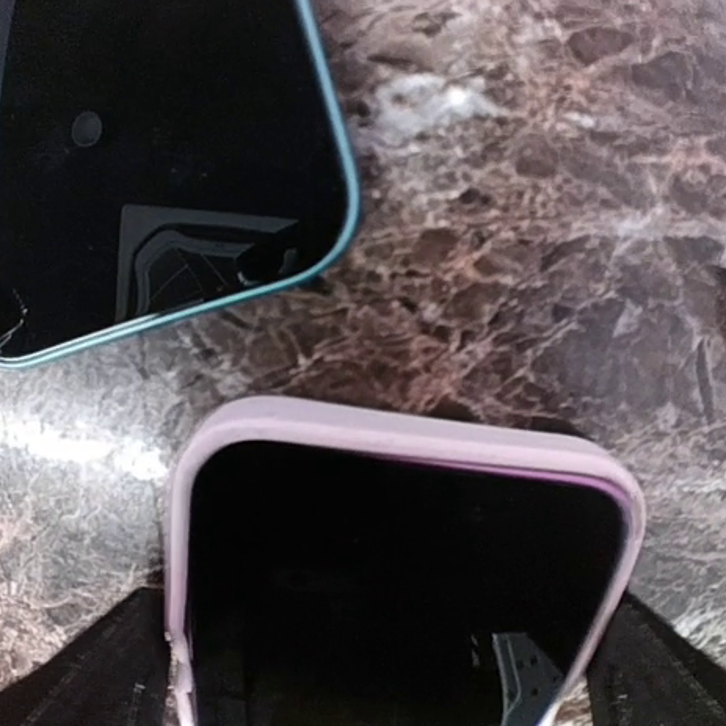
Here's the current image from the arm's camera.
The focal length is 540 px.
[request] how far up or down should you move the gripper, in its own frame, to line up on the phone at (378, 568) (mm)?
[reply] up: 22 millimetres
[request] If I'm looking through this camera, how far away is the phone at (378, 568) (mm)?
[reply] approximately 80 millimetres
